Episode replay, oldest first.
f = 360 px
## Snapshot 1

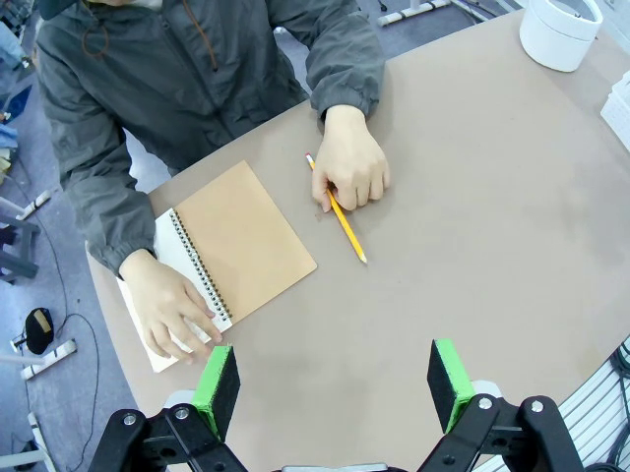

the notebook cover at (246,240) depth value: 50 centimetres
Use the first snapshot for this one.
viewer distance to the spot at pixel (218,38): 44 centimetres
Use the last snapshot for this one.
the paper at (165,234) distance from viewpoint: 52 centimetres
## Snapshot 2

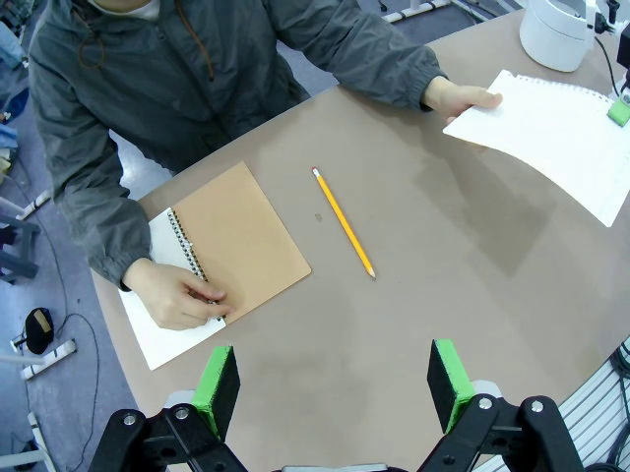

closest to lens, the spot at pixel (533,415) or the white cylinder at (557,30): the spot at pixel (533,415)
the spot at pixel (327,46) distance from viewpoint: 48 centimetres
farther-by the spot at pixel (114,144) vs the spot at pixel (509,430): 44 centimetres
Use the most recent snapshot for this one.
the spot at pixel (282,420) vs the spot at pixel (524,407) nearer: the spot at pixel (524,407)
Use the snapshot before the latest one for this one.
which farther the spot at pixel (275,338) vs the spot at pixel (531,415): the spot at pixel (275,338)
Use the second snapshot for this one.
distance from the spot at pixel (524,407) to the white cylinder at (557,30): 63 centimetres
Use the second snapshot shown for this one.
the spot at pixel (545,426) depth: 8 centimetres
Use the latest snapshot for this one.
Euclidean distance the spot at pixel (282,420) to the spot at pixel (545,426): 40 centimetres
